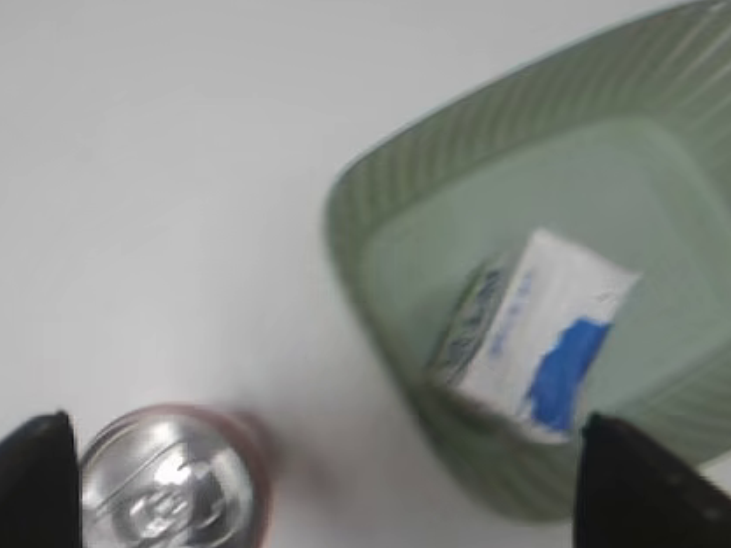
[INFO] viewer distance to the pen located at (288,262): can't see any pen
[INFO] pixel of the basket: (449,188)
